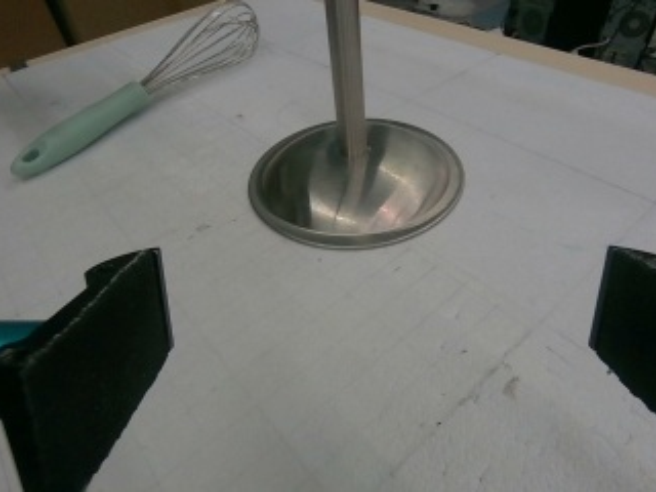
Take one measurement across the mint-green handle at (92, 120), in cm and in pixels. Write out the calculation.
Physical span ≈ 12.5 cm
Opposite edges: (13, 174), (141, 88)
Span in pixels = √((141 − 13)² + (174 − 88)²) = 154 px
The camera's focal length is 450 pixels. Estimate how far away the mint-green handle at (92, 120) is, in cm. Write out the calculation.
Depth = focal length × physical span ÷ span in pixels = 450 × 12.5 ÷ 154 = 36.5 cm
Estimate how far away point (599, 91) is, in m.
0.359
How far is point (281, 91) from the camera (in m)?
0.412
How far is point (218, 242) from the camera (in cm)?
26.9
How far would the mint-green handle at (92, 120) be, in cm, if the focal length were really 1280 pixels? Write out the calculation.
Depth = focal length × physical span ÷ span in pixels = 1280 × 12.5 ÷ 154 = 103.9 cm
